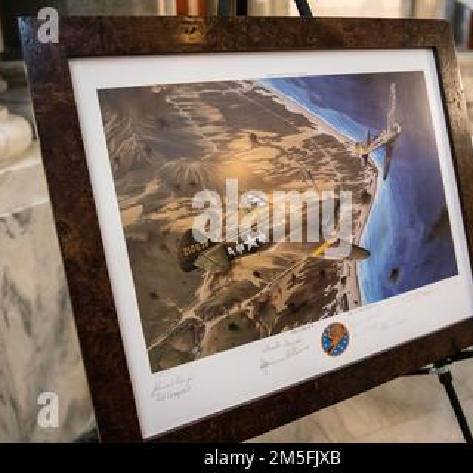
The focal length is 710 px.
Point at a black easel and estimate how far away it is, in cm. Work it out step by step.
Pixel: (448, 385)
Opposite edges: (448, 356), (466, 442)
Apparent span = √((466 - 448)² + (442 - 356)²) = 88 px
Real span ≈ 20.0 cm
Depth = focal length · real span / apparent span = 710 · 20.0 / 88 = 161.4 cm
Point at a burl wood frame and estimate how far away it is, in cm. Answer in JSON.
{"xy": [87, 225], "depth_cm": 119.6}
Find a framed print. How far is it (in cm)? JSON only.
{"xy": [256, 213], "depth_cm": 135.9}
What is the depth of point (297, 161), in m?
1.413
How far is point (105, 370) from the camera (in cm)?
119.9
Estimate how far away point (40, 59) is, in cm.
117.4
